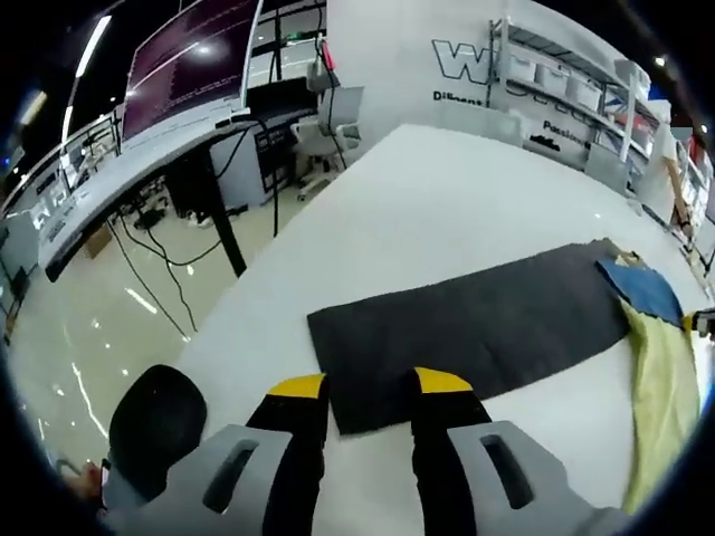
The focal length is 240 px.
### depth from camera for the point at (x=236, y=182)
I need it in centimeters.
174.5

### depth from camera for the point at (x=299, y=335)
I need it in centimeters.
15.5

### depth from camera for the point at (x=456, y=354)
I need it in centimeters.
14.2

